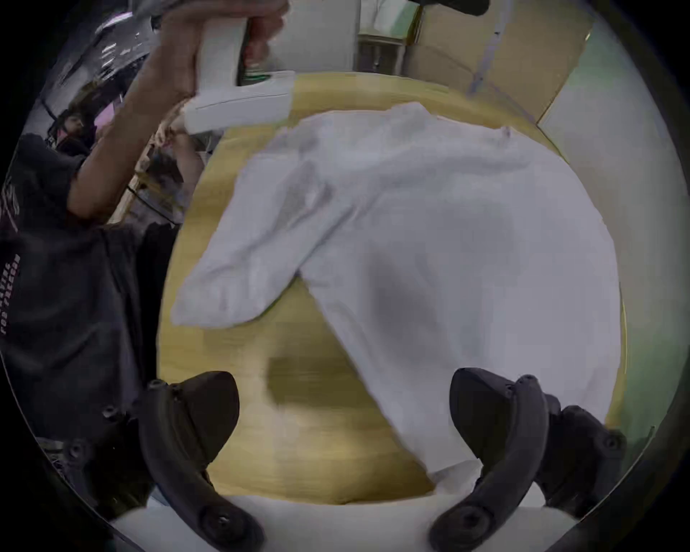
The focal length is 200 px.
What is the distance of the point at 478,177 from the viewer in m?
0.179

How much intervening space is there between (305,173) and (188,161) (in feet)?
3.183

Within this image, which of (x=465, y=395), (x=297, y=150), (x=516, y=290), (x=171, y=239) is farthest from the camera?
(x=171, y=239)

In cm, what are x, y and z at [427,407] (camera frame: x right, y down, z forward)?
(5.6, 8.9, 11.3)

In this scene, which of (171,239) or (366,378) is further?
(171,239)

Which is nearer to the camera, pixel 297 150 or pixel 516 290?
pixel 516 290

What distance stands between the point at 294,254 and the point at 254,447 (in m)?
0.141

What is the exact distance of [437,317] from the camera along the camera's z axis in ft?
0.443

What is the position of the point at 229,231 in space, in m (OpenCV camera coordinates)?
(-0.092, -0.036, 0.143)

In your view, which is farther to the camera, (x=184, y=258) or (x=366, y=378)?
(x=184, y=258)

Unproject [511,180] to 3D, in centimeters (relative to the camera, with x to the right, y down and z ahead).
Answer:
(21.2, -12.3, 18.4)

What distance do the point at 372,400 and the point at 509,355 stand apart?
0.119 metres

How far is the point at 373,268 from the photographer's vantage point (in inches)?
5.79

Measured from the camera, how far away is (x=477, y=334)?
13.1 cm

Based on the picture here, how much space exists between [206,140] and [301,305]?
3.574 ft

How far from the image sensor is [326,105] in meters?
0.217

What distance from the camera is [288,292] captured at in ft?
0.451

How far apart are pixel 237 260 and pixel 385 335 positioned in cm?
11.9

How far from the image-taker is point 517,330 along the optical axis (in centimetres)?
13.0

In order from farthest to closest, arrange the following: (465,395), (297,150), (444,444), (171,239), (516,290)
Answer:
(171,239)
(297,150)
(516,290)
(444,444)
(465,395)

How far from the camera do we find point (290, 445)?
0.328 feet

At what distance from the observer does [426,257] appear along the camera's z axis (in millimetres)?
150

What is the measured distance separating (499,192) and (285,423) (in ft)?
0.969
